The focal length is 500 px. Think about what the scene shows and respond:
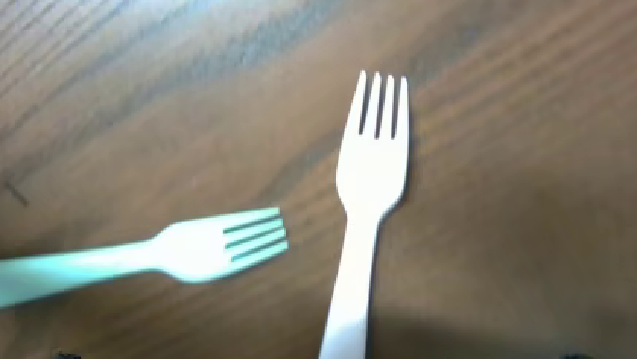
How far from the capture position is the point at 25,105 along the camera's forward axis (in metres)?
0.198

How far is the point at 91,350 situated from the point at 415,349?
0.499 feet

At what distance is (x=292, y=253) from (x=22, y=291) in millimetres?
125

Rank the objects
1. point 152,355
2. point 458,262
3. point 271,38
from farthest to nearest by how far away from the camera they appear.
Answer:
point 152,355 → point 458,262 → point 271,38

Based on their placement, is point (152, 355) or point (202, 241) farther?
point (152, 355)

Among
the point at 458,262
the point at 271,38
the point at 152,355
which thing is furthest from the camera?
the point at 152,355

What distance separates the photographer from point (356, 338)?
0.712 ft

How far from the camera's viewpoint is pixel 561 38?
0.182 m

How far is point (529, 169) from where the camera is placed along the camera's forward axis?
0.640 feet

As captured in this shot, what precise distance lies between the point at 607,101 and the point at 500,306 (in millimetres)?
92

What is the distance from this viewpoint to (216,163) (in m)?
0.201

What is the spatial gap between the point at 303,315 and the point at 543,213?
0.110 metres

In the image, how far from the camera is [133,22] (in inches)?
7.39

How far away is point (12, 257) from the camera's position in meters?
0.217

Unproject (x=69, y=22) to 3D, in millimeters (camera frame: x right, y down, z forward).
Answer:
(-95, -60, 189)

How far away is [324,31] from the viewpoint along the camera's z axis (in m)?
0.185

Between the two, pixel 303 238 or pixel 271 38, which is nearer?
pixel 271 38

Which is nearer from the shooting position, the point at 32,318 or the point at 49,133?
the point at 49,133

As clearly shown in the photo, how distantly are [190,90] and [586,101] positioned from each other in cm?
15.0

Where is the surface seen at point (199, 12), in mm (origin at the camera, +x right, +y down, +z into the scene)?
(-44, -62, 186)

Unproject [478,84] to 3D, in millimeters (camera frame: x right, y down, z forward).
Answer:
(60, -35, 188)

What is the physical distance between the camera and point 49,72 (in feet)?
0.637

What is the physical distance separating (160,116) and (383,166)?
9.1cm
